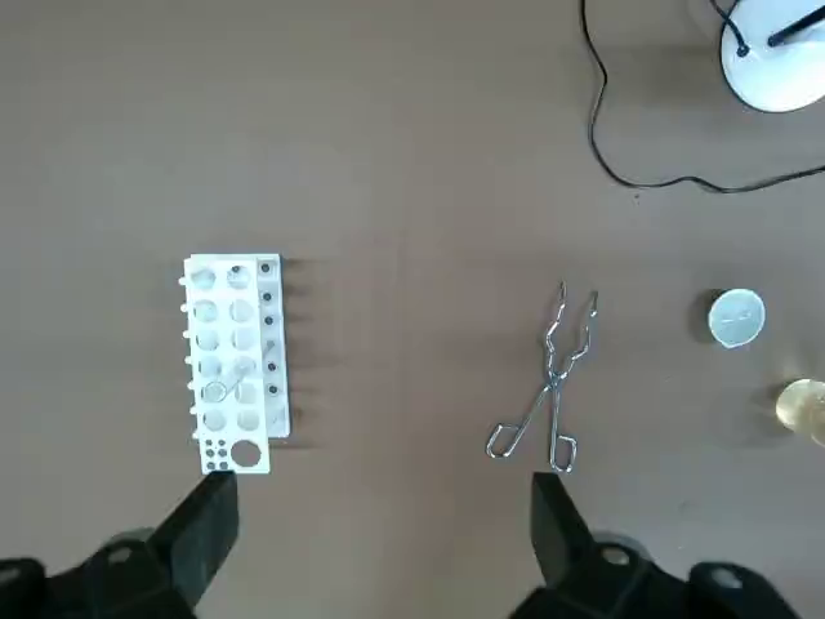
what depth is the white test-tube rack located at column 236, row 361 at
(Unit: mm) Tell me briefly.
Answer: 492 mm.
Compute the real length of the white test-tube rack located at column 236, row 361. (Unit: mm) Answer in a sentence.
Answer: It measures roughly 223 mm.
